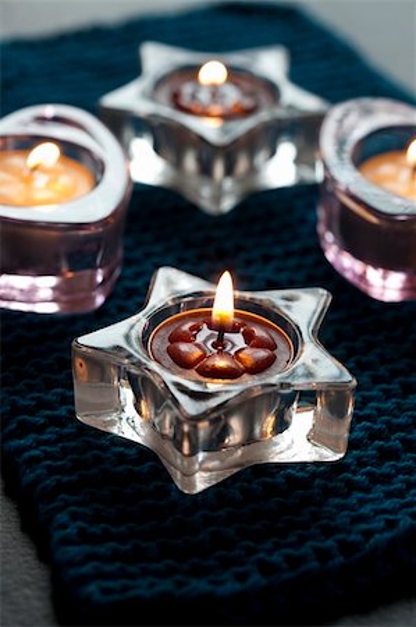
Q: Measured side to side, is the lit candle at 220,340 larger than 5cm? Yes or no?
A: No
